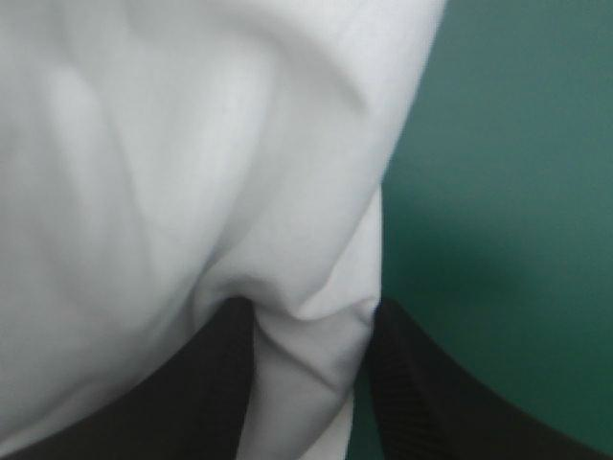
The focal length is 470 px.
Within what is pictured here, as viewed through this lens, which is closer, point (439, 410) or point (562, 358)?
point (439, 410)

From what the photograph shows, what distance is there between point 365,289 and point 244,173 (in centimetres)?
4.0

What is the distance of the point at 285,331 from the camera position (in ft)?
0.380

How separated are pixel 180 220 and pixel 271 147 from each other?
0.089 ft

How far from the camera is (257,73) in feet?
0.345

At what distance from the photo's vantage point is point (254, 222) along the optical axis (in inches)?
4.34

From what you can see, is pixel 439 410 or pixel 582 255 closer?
pixel 439 410

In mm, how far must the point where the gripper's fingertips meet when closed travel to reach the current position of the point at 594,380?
74

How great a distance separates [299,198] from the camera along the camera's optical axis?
107 millimetres

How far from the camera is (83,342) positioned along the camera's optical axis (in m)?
0.115

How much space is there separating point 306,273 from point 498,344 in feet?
0.178

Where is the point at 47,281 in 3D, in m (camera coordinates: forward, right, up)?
(0.113, -0.061, -0.017)

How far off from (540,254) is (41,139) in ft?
0.391

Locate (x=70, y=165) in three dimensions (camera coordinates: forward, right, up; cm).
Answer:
(10.8, -5.3, 1.0)

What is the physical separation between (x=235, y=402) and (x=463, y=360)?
0.197 feet

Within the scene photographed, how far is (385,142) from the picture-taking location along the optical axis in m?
0.107

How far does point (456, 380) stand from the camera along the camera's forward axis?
8.2 cm

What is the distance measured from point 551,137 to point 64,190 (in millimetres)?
112

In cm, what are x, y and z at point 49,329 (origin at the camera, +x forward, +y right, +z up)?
(11.4, -6.1, -2.9)

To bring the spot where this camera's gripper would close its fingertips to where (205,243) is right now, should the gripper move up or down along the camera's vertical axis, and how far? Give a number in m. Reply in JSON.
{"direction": "up", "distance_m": 0.024}

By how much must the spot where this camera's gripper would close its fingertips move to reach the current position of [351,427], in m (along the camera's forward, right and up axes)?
(0.008, 0.011, -0.028)

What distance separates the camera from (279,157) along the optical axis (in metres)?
0.108

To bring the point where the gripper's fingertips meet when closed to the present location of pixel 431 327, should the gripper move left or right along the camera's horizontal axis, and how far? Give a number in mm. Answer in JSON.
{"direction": "right", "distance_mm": 31}

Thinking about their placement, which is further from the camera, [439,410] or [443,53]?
[443,53]

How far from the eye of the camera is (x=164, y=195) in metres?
0.110
